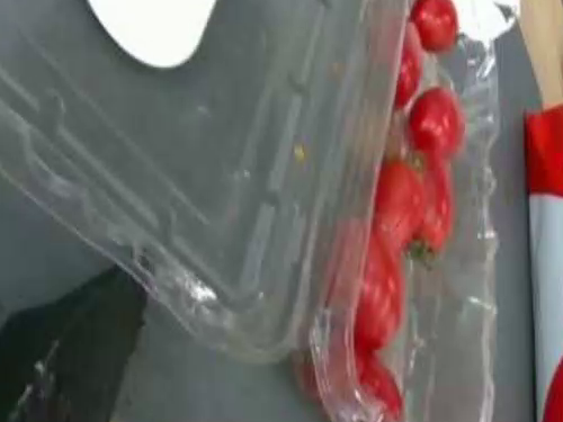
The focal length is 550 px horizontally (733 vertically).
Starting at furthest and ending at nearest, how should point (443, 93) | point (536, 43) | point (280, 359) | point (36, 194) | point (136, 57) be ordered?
point (536, 43) > point (443, 93) > point (280, 359) > point (136, 57) > point (36, 194)

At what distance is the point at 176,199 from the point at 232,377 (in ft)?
0.121

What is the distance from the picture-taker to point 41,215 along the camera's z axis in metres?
0.110

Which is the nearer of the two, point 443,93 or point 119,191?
point 119,191

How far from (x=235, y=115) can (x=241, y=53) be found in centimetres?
1.6

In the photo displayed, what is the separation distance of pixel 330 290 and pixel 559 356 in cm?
26.6

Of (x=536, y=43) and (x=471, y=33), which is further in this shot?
(x=536, y=43)

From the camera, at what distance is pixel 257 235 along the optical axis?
158 mm

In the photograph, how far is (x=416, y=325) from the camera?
22.1cm

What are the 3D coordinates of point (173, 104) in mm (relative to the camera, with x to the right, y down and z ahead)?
(-27, -20, 142)

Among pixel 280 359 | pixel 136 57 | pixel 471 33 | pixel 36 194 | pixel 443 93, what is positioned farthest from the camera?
pixel 471 33

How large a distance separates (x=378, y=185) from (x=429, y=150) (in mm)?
45

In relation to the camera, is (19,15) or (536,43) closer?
(19,15)

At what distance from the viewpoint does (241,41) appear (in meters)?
0.167

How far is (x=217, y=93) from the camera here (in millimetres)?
155

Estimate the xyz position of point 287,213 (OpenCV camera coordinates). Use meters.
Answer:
(0.002, 0.001, 0.169)

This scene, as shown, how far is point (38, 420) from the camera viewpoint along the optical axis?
8.2 cm

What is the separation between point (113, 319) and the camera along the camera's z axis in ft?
0.349

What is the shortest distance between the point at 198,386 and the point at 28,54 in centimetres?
6.5

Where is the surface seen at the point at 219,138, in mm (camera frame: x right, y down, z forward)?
(-17, -14, 153)

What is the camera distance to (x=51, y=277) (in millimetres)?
109

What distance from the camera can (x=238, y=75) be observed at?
0.535 ft

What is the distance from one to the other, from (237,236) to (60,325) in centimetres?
6.6
